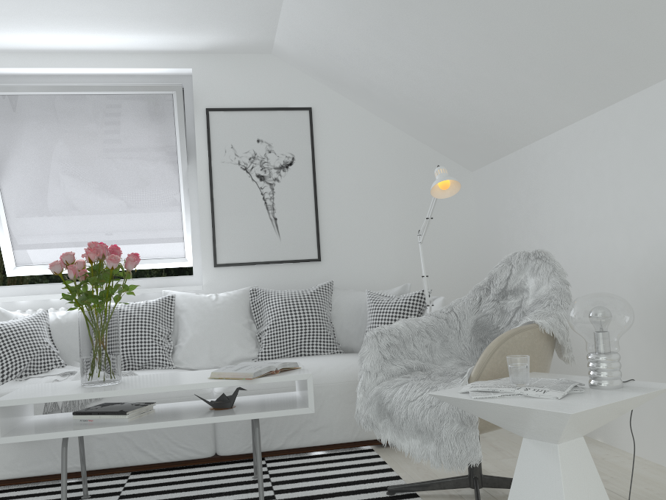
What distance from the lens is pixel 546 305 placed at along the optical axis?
8.28 ft

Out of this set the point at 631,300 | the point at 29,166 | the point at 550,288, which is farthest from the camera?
the point at 29,166

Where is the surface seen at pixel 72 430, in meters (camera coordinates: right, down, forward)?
(-0.99, 0.69, 2.50)

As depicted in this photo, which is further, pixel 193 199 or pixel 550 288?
pixel 193 199

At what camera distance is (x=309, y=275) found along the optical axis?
4.47 m

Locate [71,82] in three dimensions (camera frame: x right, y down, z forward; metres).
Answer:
(-1.76, -1.12, 4.42)

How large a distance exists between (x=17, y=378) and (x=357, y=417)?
1912 mm

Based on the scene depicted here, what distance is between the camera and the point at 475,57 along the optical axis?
3.24 metres

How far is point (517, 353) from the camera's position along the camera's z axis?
2.29 metres

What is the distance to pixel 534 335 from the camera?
7.68 feet

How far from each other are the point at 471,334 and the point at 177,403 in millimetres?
1351

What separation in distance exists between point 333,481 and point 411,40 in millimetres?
2214

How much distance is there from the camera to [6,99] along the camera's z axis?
415 centimetres

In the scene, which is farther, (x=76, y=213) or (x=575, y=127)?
(x=76, y=213)

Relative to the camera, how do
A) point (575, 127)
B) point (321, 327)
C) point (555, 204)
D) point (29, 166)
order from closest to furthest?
point (575, 127), point (555, 204), point (321, 327), point (29, 166)

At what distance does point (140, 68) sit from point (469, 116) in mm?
2187

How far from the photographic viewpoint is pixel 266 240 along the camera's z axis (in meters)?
4.43

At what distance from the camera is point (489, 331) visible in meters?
2.83

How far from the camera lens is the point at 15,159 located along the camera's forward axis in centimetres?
432

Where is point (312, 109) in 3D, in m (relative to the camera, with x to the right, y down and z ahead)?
(-0.14, -0.98, 4.55)

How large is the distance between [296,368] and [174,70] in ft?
8.32

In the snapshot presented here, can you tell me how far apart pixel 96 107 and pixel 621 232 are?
3246 mm

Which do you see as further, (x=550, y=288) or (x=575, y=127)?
(x=575, y=127)
